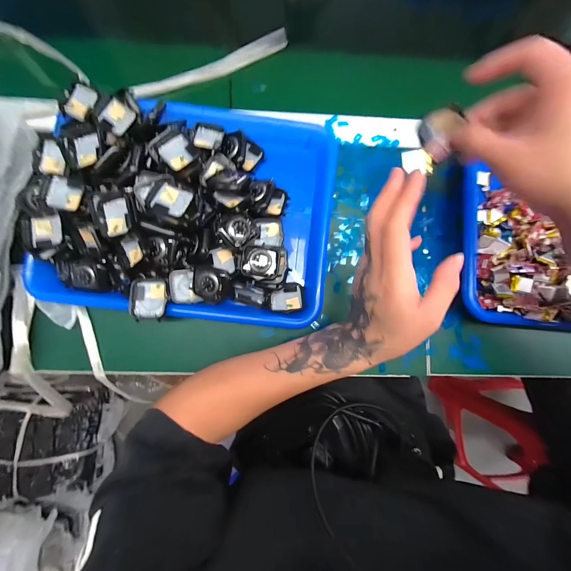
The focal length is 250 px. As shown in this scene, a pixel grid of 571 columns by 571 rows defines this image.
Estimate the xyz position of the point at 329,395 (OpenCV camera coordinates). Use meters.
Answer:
(0.063, 0.156, 0.349)

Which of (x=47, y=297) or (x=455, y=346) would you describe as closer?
(x=47, y=297)

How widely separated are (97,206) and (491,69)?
0.383 metres

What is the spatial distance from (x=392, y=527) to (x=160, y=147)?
0.465 m

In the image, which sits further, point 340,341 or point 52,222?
point 52,222

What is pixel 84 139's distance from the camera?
0.860ft

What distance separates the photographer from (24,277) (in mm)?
270

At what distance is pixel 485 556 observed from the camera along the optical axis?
0.215m

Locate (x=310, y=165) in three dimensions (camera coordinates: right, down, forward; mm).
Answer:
(32, -154, 316)

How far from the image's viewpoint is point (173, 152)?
263 millimetres

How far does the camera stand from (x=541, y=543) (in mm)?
197

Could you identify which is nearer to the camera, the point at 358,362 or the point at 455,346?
the point at 358,362

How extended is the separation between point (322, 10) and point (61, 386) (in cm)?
134.1

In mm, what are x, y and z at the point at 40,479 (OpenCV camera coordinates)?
(-728, 577, 729)

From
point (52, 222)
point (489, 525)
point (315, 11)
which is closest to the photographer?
point (489, 525)

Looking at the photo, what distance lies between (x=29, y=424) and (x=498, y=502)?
1.097m

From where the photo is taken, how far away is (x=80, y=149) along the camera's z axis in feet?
0.855

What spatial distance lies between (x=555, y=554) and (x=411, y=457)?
164mm

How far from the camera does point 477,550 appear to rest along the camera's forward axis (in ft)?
0.720

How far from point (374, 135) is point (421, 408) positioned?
45.1 cm

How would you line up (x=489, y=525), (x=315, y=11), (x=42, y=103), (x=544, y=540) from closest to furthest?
1. (x=544, y=540)
2. (x=489, y=525)
3. (x=42, y=103)
4. (x=315, y=11)

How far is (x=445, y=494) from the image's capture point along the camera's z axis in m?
0.249

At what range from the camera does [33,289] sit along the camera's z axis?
270 mm
